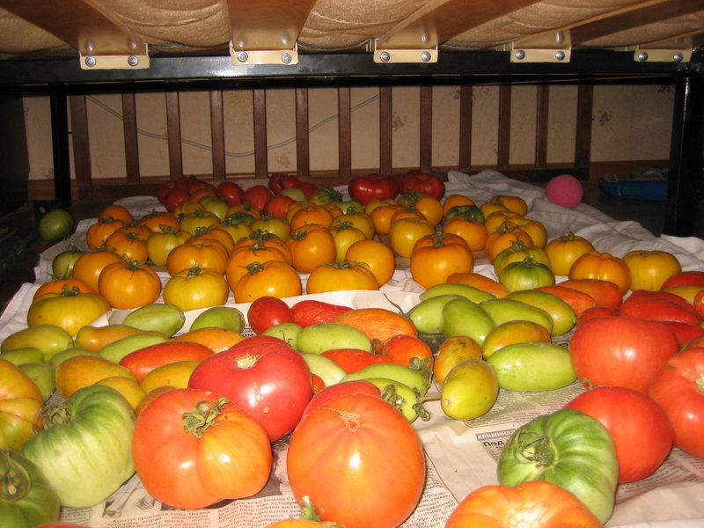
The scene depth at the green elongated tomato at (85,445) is 67 cm.
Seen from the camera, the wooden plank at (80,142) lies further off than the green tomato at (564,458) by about 132 cm.
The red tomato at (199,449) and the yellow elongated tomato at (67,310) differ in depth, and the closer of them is the red tomato.
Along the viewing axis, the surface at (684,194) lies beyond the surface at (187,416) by 54 cm.
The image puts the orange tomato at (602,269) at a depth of 105 cm.
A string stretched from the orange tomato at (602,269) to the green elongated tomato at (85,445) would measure 61 cm.
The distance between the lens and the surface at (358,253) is 113 cm.
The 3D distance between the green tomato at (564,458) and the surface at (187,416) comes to 26 cm.
